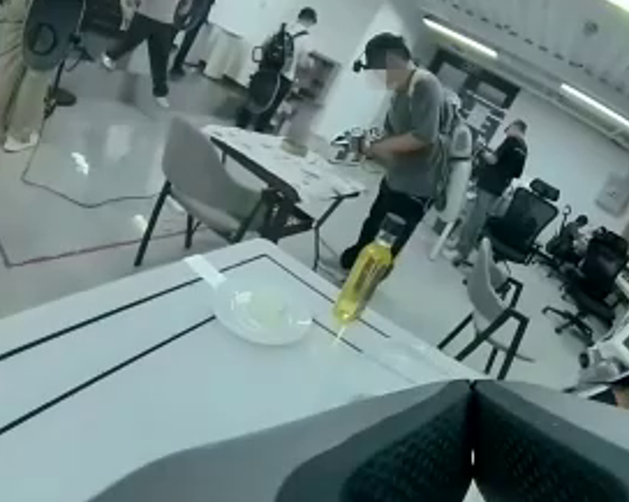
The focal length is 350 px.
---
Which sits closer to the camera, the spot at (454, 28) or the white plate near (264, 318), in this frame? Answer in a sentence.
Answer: In the comparison between the spot at (454, 28) and the white plate near (264, 318), the closer to the camera is the white plate near (264, 318).
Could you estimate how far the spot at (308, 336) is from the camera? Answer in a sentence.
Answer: The distance from the camera to the spot at (308, 336) is 58 cm.
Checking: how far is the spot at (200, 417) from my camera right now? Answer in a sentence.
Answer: The range from the camera to the spot at (200, 417) is 40 cm.
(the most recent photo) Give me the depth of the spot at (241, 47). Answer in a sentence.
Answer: The z-distance from the camera to the spot at (241, 47) is 521 cm.
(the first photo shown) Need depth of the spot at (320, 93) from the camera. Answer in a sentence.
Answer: The distance between the camera and the spot at (320, 93) comes out to 465 cm.
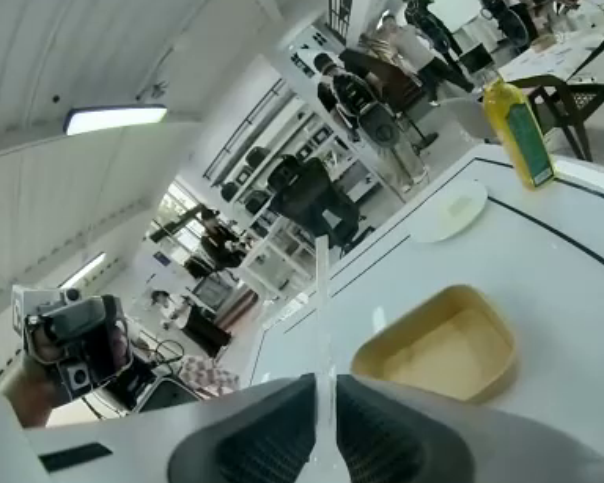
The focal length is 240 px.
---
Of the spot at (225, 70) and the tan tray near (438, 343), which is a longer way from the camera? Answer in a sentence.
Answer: Comparing how far the spot at (225, 70) and the tan tray near (438, 343) are from the camera, the farther is the spot at (225, 70).
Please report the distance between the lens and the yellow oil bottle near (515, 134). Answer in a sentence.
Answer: From the look of it, the yellow oil bottle near (515, 134) is 22 cm from the camera.
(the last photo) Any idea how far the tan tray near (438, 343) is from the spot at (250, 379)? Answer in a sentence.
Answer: In the real scene, the tan tray near (438, 343) and the spot at (250, 379) are separated by 49 cm, point to point.
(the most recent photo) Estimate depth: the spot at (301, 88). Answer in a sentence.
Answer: Looking through the camera, the spot at (301, 88) is about 322 cm away.
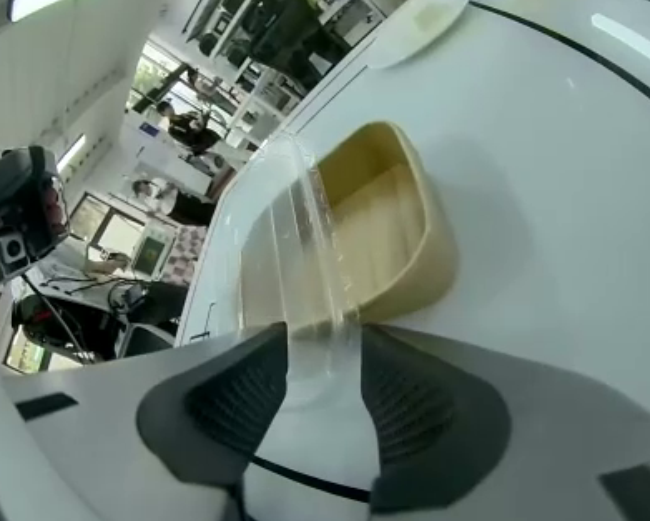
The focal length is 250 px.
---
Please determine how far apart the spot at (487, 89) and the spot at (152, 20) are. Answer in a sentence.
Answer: The distance from the spot at (487, 89) to the spot at (152, 20) is 484 cm.
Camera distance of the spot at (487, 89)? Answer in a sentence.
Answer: The depth of the spot at (487, 89) is 13 cm.
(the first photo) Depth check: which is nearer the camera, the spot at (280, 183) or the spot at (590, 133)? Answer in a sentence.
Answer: In the depth comparison of the spot at (280, 183) and the spot at (590, 133), the closer one is the spot at (280, 183).
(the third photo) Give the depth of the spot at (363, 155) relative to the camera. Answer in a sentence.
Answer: The spot at (363, 155) is at a depth of 16 cm.
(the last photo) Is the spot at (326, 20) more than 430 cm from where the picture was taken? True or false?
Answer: False.
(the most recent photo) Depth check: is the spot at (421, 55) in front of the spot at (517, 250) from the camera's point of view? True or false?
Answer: False.
